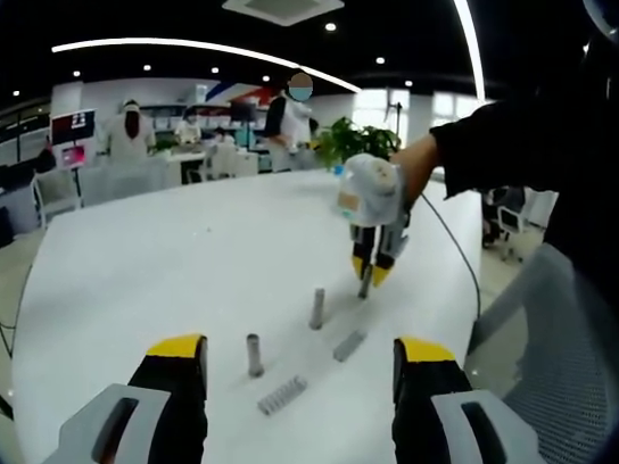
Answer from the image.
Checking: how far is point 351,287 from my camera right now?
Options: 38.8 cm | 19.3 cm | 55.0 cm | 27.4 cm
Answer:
38.8 cm
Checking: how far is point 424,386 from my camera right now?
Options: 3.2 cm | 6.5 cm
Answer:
6.5 cm
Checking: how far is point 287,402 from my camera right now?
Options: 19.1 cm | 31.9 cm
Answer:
19.1 cm
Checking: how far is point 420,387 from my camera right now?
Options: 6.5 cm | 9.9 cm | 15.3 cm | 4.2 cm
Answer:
6.5 cm
